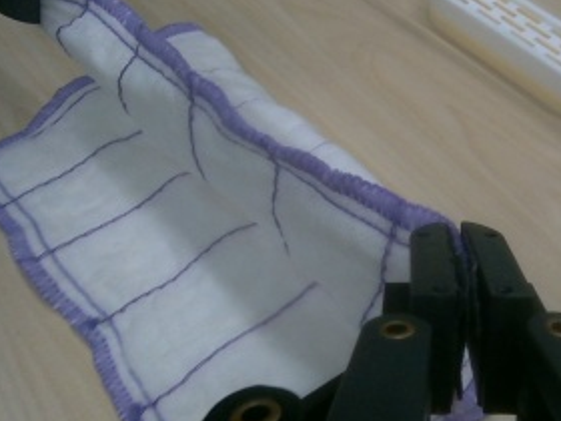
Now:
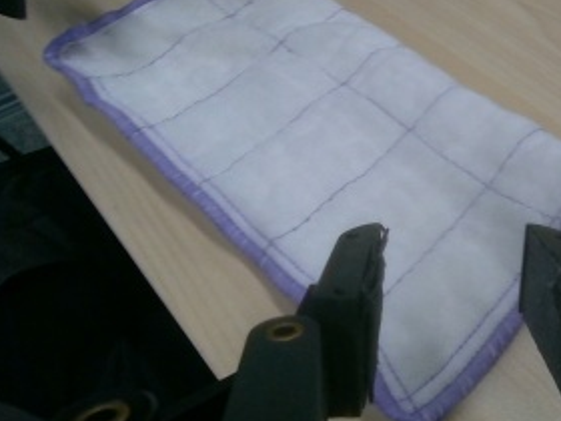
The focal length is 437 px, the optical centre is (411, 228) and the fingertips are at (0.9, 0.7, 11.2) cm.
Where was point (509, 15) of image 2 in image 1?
[436, 119]
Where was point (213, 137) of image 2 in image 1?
[118, 265]
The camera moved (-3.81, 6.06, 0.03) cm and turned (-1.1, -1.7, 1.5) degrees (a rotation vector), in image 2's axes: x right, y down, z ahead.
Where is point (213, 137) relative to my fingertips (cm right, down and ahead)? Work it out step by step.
Match in image 1: (118, 265)
Lens distortion: small
With the camera's turn undone = (118, 265) rotated by (1.1, 1.7, -1.5) degrees = (138, 263)
Disparity in y = 263 - 137 = 126 px
Pixels from centre = 263 - 228 = 35 px
Depth = (focal length · move down - pixels from centre · move ahead) / disparity = (437 · 6.06 - 35 · 0.03) / 126 = (2648.22 - 1.05) / 126 = 2647.17 / 126 = 21.0 cm
Right of the camera = (x - centre x) · depth / focal length = (213 - 411) · 21.0 / 437 = -9.5 cm
Down from the camera = (y - centre y) · depth / focal length = (137 - 228) · 21.0 / 437 = -4.4 cm
Offset = (right, down, depth) - fingertips = (-9.5, -4.4, 21.0) - (0.9, 0.7, 11.2) = (-10.4, -5.1, 9.8) cm
If I closed now, would that point be between the fingertips? no
